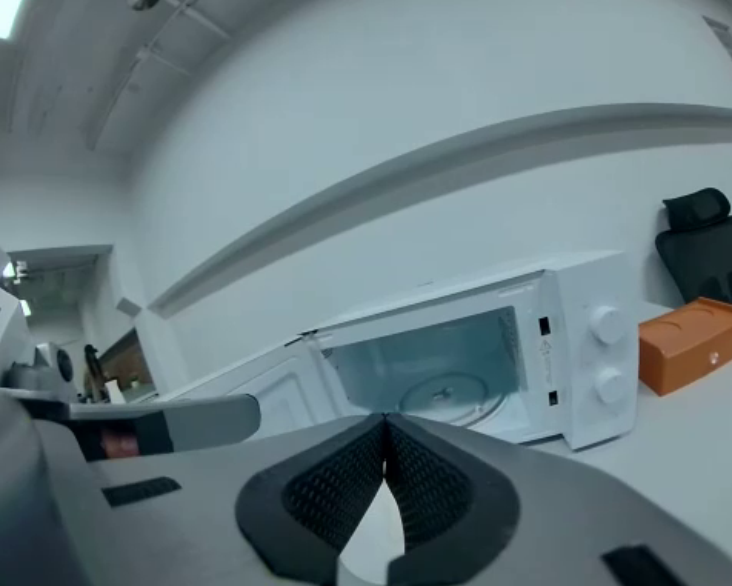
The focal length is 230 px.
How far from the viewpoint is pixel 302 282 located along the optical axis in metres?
1.204

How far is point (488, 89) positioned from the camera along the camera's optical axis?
0.648m

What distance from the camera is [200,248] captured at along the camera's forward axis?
1.283m

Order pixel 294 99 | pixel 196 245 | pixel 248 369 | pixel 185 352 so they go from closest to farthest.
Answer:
pixel 248 369 → pixel 294 99 → pixel 196 245 → pixel 185 352

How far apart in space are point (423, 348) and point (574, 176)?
3.154 feet

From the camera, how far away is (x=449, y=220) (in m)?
0.909

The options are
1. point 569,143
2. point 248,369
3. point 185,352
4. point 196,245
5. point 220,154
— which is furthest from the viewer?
point 185,352

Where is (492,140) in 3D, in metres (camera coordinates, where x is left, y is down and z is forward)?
(-0.508, -0.632, 0.771)

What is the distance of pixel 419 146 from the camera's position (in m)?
0.778

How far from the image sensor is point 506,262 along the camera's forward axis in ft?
2.774

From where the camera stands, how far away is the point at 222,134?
44.29 inches

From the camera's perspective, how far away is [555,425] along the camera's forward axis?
0.233 metres

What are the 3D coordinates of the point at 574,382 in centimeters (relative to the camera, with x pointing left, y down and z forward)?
(-23.7, 10.3, 19.6)

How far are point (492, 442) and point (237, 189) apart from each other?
141.4cm

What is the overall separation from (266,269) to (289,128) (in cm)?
75.0

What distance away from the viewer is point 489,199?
83.9 centimetres

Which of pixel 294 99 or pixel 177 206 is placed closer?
pixel 294 99

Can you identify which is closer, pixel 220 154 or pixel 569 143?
pixel 569 143

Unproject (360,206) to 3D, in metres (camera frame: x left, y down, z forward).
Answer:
(0.028, -0.399, 1.041)

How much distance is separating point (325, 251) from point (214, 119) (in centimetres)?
117.3

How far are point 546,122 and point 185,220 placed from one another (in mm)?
2035

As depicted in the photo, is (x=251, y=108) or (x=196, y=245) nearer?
(x=251, y=108)

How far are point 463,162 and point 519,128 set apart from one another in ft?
0.877
